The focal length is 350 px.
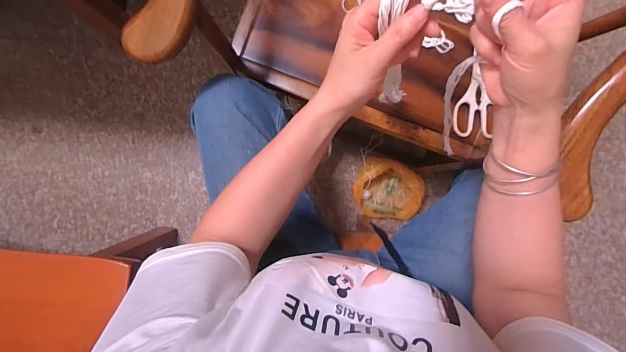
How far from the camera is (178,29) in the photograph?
0.431 meters

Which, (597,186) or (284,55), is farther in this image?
(597,186)

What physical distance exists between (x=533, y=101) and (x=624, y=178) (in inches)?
43.72

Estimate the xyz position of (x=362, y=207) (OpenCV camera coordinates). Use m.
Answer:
(0.155, 0.099, 1.081)

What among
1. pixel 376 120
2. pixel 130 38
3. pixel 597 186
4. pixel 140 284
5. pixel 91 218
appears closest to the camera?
pixel 140 284

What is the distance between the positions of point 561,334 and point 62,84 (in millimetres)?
1499

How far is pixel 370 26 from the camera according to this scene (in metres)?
0.294

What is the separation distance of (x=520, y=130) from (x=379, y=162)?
2.435 ft

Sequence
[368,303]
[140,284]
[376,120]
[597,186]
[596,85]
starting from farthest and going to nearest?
[597,186] > [376,120] > [596,85] > [140,284] > [368,303]

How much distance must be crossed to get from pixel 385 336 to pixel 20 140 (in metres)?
1.491

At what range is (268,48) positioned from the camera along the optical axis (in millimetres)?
671

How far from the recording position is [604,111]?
0.387 meters

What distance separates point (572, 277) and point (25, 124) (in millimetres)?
1887

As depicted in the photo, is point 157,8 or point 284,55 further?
point 284,55

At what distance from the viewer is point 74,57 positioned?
1.205 meters

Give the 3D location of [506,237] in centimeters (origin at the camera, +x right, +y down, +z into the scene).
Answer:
(19.3, 6.2, 34.4)

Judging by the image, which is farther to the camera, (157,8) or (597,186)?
(597,186)

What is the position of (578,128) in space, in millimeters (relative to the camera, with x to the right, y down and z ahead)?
(306, -55, 399)

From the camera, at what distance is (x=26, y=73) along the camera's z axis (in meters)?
1.250

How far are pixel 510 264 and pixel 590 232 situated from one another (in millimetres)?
962

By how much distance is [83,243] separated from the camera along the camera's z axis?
1161 millimetres

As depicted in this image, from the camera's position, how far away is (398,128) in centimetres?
64.9

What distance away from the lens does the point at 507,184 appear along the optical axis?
32.6 centimetres
